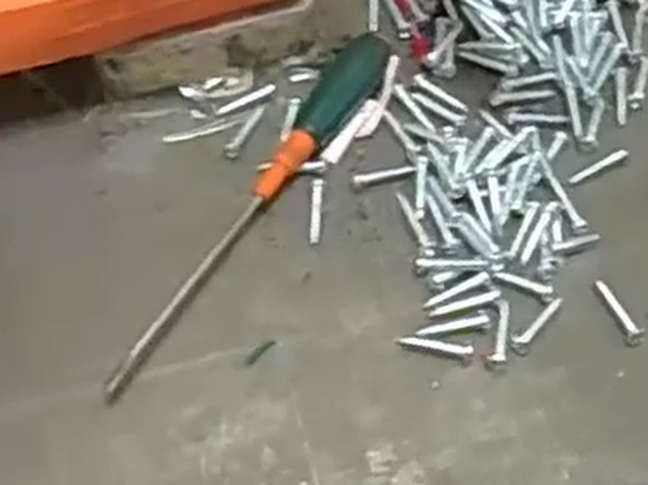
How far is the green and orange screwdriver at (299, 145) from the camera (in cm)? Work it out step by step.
Edge pixels: (390, 48), (105, 386)
Actual size across the line of sight ≈ 14.1 cm
Size in pixels = sqrt((390 - 105)^2 + (386 - 48)^2) = 442 px
Focal length ≈ 1040 px
Distance from the camera = focal length * actual size / size in pixels = 1040 * 14.1 / 442 = 33.2 cm
